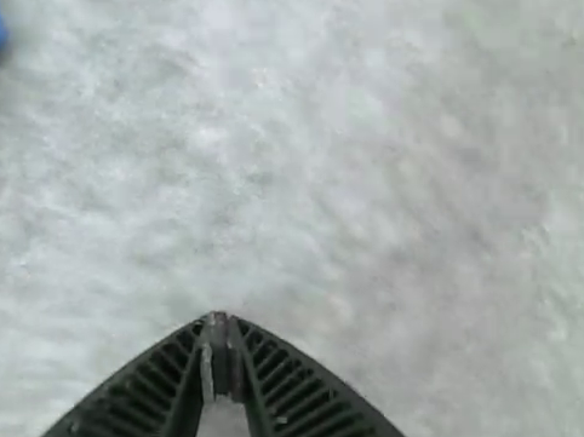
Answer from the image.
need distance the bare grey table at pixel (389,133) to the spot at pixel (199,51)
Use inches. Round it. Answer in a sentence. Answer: The spot at pixel (199,51) lies at a distance from the bare grey table at pixel (389,133) of about 2 in.
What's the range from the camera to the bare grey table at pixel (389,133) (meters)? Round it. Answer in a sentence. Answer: The distance from the camera to the bare grey table at pixel (389,133) is 0.13 m.
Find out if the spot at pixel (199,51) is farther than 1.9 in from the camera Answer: Yes
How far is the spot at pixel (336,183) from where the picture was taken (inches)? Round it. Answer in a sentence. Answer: From the lens, the spot at pixel (336,183) is about 5 in away.
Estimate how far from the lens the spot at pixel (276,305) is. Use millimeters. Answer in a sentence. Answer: The distance between the lens and the spot at pixel (276,305) is 124 mm.
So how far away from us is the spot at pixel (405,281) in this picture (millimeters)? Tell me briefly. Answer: The depth of the spot at pixel (405,281) is 132 mm.
